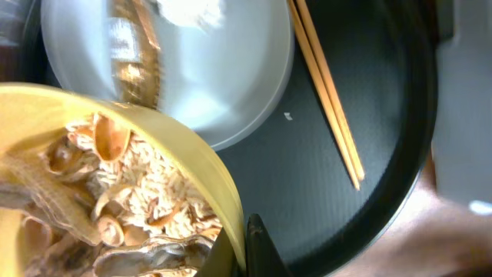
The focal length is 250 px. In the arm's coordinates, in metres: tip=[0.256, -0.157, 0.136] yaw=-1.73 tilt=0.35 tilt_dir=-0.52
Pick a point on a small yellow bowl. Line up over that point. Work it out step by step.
Small yellow bowl: pixel (38, 107)
Going straight down, the gripper lands at: (225, 155)
Offset right in the picture ≈ -0.078 m
Offset up in the picture ≈ 0.044 m
Picture right, in the arm's axes = (cos(yaw), sin(yaw)) = (cos(-1.73), sin(-1.73)) = (-0.159, -0.987)
Picture up, in the arm's axes = (-sin(yaw), cos(yaw)) = (0.987, -0.159)
Move = offset right × picture right + offset up × picture up = -0.078 × (-0.159, -0.987) + 0.044 × (0.987, -0.159) = (0.056, 0.070) m
Target = tip + move = (0.256, -0.157) + (0.056, 0.070) = (0.312, -0.087) m
Length of the move = √(0.056² + 0.070²) = 0.090 m
Lined up already (within 0.02 m)? 0.090 ≥ 0.02, so no
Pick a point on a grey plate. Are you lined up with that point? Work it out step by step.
Grey plate: pixel (227, 64)
Going straight down, the gripper lands at: (225, 155)
Offset right in the picture ≈ 0.002 m
Offset up in the picture ≈ 0.083 m
Picture right, in the arm's axes = (cos(yaw), sin(yaw)) = (cos(-1.73), sin(-1.73)) = (-0.159, -0.987)
Picture up, in the arm's axes = (-sin(yaw), cos(yaw)) = (0.987, -0.159)
Move = offset right × picture right + offset up × picture up = 0.002 × (-0.159, -0.987) + 0.083 × (0.987, -0.159) = (0.082, -0.015) m
Target = tip + move = (0.256, -0.157) + (0.082, -0.015) = (0.338, -0.172) m
Length of the move = √(0.082² + (-0.015)²) = 0.083 m
Lined up (within 0.02 m)? 0.083 ≥ 0.02, so no
